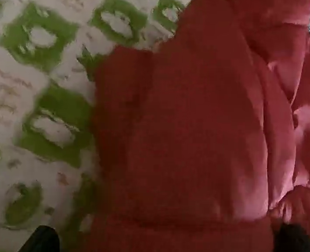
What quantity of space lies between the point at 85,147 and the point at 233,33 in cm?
9.3

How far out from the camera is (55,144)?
129 mm

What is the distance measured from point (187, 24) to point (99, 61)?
2.80 inches

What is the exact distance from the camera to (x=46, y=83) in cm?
13.5

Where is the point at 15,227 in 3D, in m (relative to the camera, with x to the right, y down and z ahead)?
(-0.061, 0.042, 0.100)

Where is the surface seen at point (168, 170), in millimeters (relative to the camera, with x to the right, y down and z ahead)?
(4, 14, 87)

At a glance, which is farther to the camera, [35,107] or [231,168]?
[35,107]

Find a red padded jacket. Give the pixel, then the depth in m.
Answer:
[217,148], 0.088 m

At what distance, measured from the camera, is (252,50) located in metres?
0.12

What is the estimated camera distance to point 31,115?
0.12 meters

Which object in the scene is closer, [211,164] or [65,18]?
[211,164]

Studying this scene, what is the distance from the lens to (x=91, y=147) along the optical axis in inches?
5.63

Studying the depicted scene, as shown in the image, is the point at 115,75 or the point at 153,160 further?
the point at 115,75

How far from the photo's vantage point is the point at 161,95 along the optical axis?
0.10m

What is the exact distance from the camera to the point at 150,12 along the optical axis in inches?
8.47

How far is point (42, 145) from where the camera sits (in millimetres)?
123

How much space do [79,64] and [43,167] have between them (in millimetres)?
66

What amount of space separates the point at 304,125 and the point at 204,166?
0.09m
